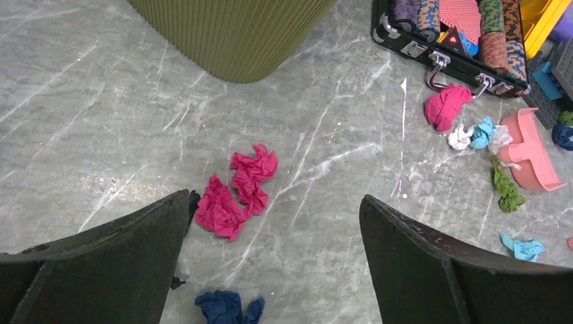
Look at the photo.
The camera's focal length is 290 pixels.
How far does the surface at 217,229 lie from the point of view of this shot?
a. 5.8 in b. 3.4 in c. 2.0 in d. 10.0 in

d

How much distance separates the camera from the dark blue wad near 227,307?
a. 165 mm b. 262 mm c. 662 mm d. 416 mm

b

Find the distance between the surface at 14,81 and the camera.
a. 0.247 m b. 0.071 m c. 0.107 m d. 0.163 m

a

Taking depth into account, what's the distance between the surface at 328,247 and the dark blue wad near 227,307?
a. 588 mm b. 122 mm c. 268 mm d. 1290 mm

b

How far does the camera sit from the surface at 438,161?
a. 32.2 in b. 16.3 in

b

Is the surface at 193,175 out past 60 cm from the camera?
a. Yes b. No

b

